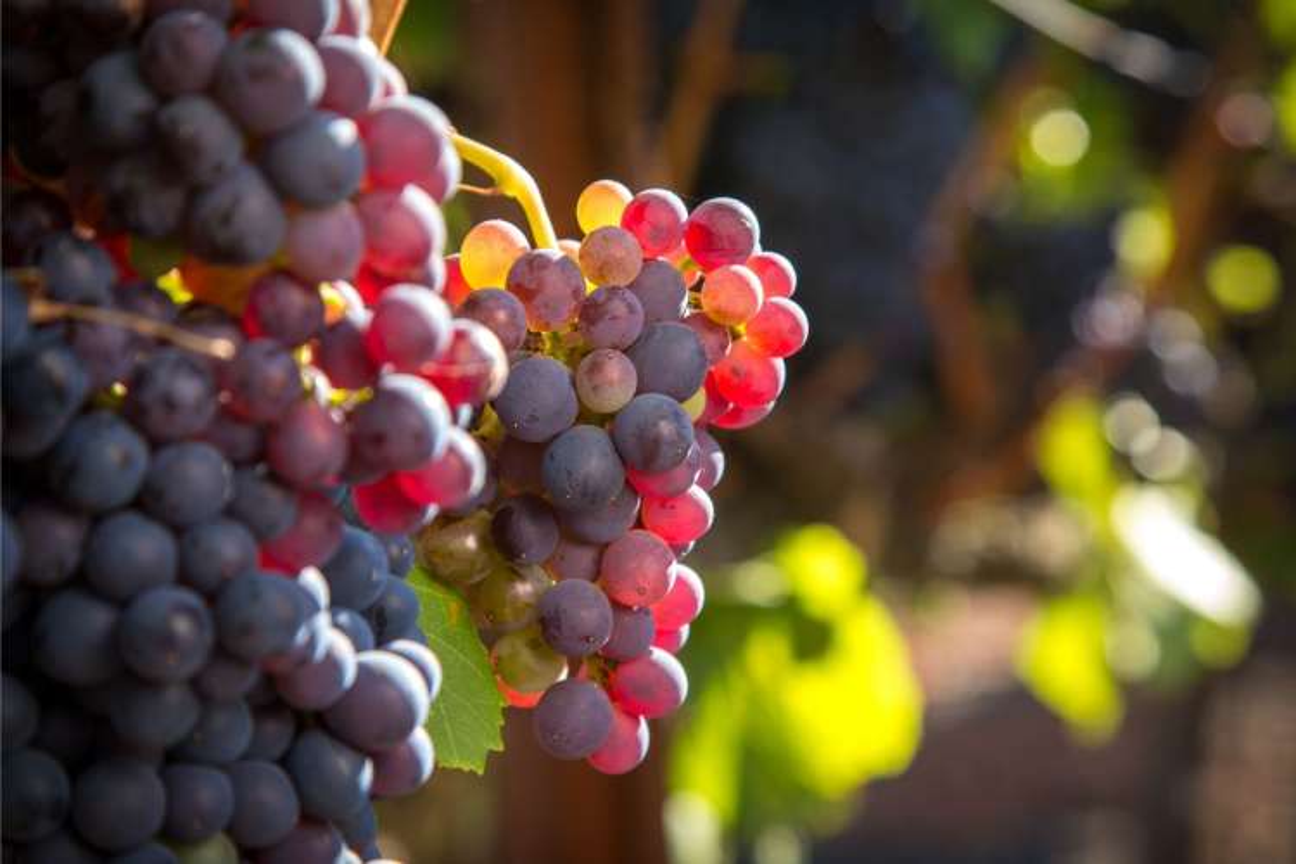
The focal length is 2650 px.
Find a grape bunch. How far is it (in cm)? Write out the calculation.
Pixel: (609, 450)
Endpoints: (552, 750), (655, 190)
Size in pixels = √((655 − 552)² + (750 − 190)²) = 569 px
Actual size ≈ 10.9 cm
Depth = focal length × actual size / size in pixels = 2650 × 10.9 / 569 = 50.8 cm
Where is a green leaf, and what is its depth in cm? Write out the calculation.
Pixel: (462, 683)
Endpoints: (420, 569), (479, 773)
Size in pixels = √((479 − 420)² + (773 − 569)²) = 212 px
Actual size ≈ 4.2 cm
Depth = focal length × actual size / size in pixels = 2650 × 4.2 / 212 = 52.5 cm
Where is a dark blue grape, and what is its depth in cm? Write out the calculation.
Pixel: (270, 80)
Endpoints: (227, 109), (313, 47)
Size in pixels = √((313 − 227)² + (109 − 47)²) = 106 px
Actual size ≈ 1.6 cm
Depth = focal length × actual size / size in pixels = 2650 × 1.6 / 106 = 40.0 cm
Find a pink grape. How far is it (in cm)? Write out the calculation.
Pixel: (446, 474)
Endpoints: (408, 498), (481, 451)
Size in pixels = √((481 − 408)² + (498 − 451)²) = 87 px
Actual size ≈ 1.4 cm
Depth = focal length × actual size / size in pixels = 2650 × 1.4 / 87 = 42.6 cm
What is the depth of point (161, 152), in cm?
40.8
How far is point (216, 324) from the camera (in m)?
0.417
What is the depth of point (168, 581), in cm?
41.2
